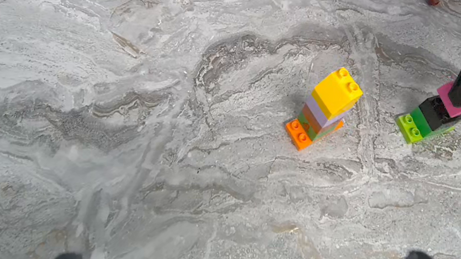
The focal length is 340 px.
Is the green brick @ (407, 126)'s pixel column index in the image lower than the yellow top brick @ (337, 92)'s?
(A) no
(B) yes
A
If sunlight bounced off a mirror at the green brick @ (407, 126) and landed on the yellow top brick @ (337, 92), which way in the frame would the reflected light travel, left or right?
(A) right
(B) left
B
